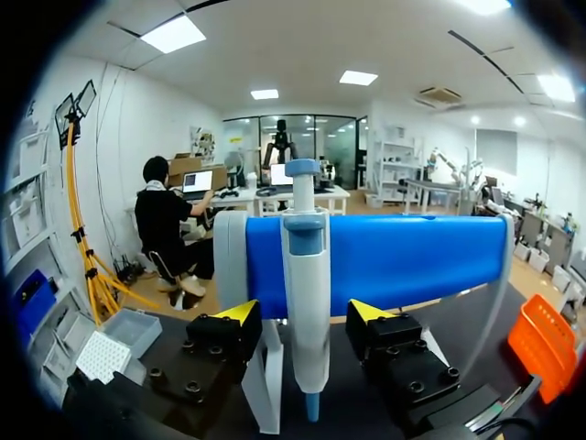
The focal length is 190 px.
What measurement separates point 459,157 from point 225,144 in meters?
6.855

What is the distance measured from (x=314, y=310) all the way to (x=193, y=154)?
4339 millimetres

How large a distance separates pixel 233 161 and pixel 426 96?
5.187 meters

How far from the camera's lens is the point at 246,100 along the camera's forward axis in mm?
4064

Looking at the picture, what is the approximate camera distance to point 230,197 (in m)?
1.527

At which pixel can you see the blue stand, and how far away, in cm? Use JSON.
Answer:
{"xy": [413, 260], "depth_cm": 12.2}

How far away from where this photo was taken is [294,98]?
4230 mm

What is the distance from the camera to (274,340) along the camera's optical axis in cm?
24.9

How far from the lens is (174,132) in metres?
2.577

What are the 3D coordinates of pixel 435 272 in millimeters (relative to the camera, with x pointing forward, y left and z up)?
(124, -103, -34)

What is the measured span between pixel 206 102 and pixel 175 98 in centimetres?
146.4

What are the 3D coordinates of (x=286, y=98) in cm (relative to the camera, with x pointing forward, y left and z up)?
(418.9, 42.7, 337.7)

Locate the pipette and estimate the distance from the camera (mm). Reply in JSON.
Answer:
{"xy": [307, 275], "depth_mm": 89}

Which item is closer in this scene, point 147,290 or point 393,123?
point 147,290

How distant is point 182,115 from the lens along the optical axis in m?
2.733

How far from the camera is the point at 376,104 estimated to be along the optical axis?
11.918 feet

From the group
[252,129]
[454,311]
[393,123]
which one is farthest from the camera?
[252,129]

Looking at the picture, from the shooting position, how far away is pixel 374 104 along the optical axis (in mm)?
3638

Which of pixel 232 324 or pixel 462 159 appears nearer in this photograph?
pixel 232 324
